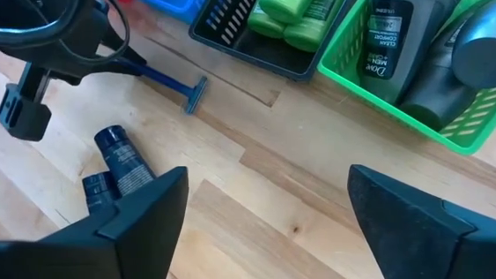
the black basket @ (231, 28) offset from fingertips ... 3 centimeters to the left; 5 centimeters up; 19 centimeters forward
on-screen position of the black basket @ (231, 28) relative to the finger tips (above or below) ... above
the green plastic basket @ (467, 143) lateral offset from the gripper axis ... 12 centimeters to the right
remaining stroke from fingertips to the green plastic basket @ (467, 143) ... 6 centimeters
